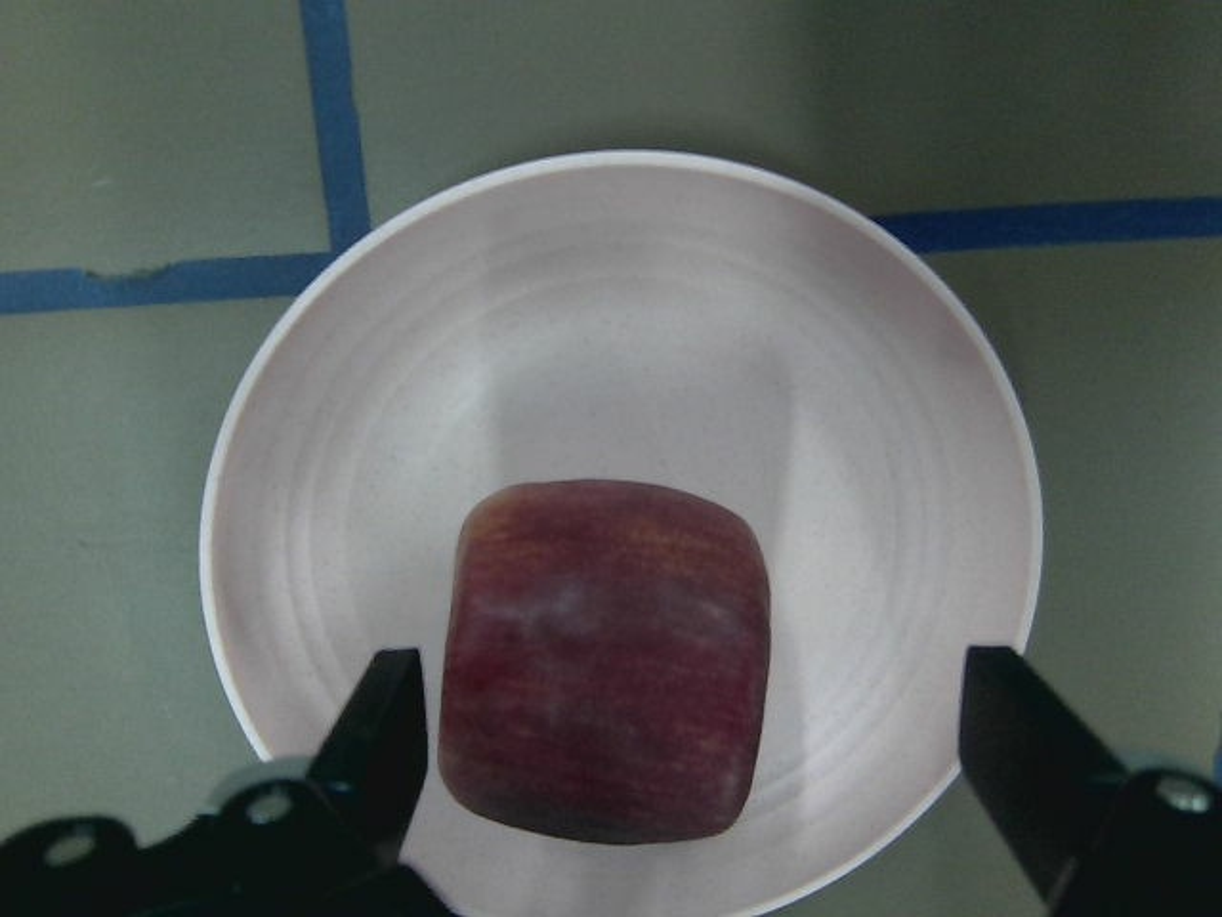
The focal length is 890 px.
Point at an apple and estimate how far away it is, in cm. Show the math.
Pixel: (602, 688)
Edges: (588, 842), (625, 483)
Span in the image = sqrt((625 - 588)^2 + (842 - 483)^2) = 361 px
True span ≈ 7.0 cm
Distance = focal length * true span / span in the image = 890 * 7.0 / 361 = 17.3 cm
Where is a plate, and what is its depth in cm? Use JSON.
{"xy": [631, 325], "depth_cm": 21.3}
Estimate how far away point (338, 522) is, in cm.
21.9
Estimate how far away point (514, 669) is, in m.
0.16
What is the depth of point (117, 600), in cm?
23.0
